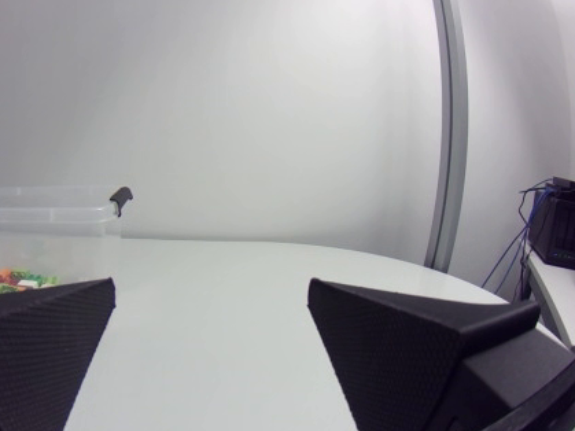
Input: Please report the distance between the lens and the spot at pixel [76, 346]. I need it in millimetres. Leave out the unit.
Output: 63
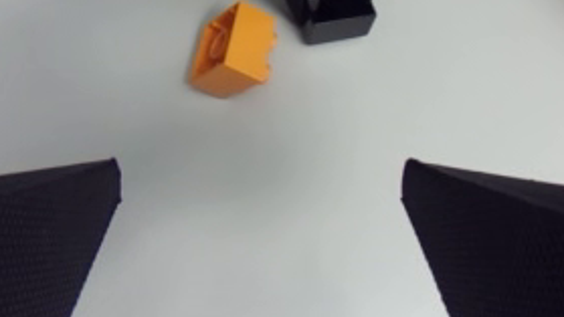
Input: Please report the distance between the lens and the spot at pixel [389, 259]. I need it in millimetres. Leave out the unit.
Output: 195
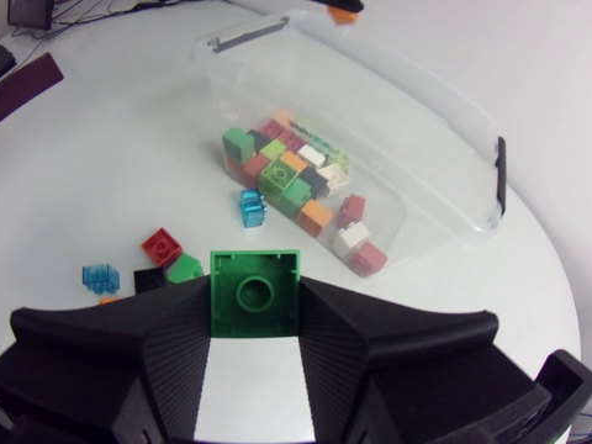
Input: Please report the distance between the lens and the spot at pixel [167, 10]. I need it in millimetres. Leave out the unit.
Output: 603
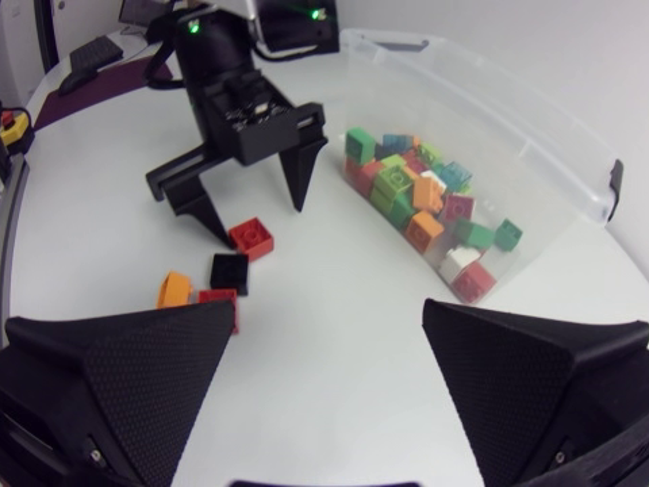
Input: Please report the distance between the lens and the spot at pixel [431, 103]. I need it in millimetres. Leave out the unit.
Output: 202
